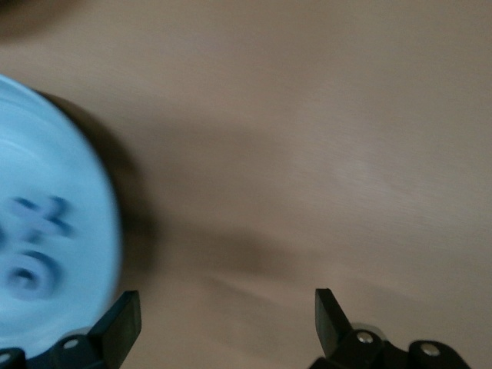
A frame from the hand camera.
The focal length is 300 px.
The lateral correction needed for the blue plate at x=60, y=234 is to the left.
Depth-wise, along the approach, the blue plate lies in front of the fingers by 3.3 cm.
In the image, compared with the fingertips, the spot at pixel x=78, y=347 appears lower.
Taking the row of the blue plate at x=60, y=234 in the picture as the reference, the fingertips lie below it.
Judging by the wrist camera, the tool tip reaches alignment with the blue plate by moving up.
